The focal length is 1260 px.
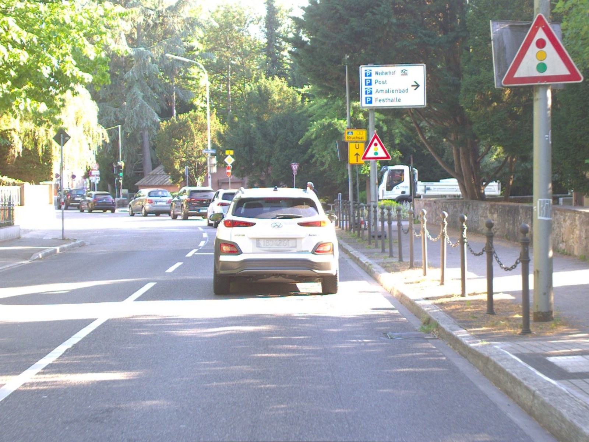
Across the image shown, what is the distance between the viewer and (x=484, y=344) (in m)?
11.7

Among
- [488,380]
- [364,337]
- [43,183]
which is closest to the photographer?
[488,380]

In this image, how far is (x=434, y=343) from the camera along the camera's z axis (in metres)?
12.7

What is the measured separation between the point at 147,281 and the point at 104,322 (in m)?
6.32

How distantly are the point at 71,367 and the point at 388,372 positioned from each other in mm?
2658

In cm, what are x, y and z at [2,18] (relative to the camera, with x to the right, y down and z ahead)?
(-704, -485, 3029)

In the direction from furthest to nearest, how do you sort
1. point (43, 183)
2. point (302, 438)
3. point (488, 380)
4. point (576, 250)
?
point (43, 183)
point (576, 250)
point (488, 380)
point (302, 438)

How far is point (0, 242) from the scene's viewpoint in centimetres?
3434

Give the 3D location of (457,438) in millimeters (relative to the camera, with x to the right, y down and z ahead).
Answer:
(1004, 1333, 7779)

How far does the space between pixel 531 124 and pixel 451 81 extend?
5971 mm

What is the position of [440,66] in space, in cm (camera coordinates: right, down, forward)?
(491, -516, 4237)

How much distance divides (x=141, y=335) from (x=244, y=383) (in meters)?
3.26

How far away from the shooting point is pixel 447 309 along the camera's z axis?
14936mm

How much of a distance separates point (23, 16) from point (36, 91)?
2.14m

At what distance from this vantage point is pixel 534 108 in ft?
117

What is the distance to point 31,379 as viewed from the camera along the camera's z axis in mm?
10018

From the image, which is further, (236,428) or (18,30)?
(18,30)

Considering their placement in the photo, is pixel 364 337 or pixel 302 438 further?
pixel 364 337

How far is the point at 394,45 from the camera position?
134 ft

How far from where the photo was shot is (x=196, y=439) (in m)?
7.59

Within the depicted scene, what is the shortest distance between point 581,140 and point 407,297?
53.8 ft

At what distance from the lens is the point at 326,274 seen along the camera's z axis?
1806 centimetres

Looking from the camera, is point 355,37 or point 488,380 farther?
point 355,37
